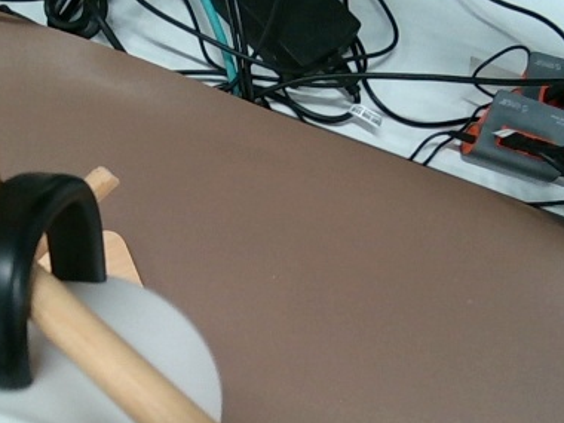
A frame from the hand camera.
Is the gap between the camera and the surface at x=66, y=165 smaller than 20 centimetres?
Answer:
no
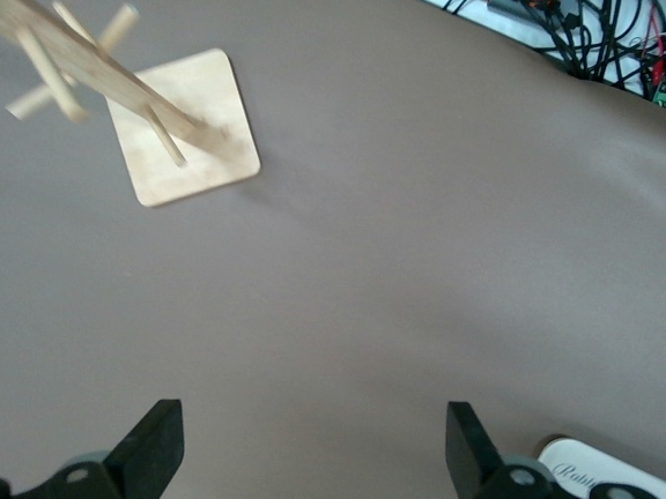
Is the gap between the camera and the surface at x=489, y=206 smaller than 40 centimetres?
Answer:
no
